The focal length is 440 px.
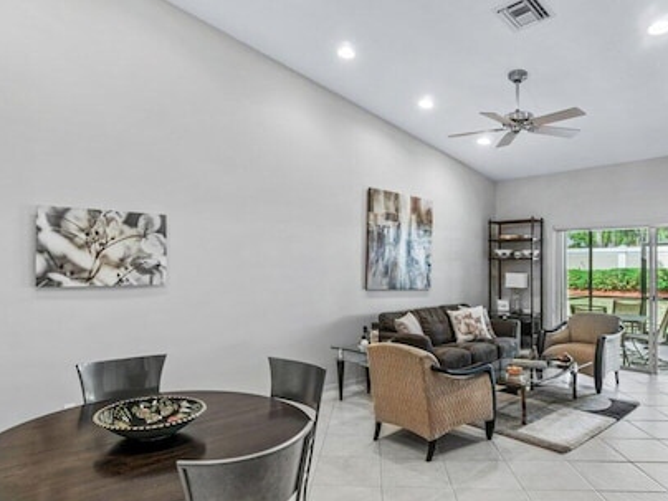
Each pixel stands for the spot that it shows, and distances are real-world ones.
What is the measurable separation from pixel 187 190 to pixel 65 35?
1.38 m

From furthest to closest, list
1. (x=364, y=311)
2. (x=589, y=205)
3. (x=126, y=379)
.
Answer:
(x=589, y=205), (x=364, y=311), (x=126, y=379)

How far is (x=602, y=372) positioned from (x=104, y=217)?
5.09m

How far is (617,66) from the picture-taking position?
154 inches

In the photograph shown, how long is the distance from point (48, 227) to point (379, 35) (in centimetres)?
307

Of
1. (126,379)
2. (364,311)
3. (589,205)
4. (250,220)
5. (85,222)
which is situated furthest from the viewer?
(589,205)

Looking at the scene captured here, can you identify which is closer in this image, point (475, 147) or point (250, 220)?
point (250, 220)

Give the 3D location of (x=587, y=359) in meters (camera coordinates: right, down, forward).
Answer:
(2.92, 1.25, 4.87)

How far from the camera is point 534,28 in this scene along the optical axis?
3532 millimetres

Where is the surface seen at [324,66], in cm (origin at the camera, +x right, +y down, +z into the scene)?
(-8, -187, 467)

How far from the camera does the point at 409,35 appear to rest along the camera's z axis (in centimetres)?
391

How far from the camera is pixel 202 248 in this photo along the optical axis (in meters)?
4.07

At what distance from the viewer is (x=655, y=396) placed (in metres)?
4.68

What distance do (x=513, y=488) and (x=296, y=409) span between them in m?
1.70

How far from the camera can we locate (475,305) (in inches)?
279

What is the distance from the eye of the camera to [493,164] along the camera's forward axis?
686 cm

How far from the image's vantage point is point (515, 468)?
301 centimetres

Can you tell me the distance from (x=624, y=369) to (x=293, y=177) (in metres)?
5.22

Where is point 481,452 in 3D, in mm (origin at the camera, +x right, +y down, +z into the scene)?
(1156, 1570, 3306)

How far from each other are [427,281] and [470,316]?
76 centimetres

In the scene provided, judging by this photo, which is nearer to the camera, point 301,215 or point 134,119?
point 134,119

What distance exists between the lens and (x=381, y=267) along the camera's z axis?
562cm
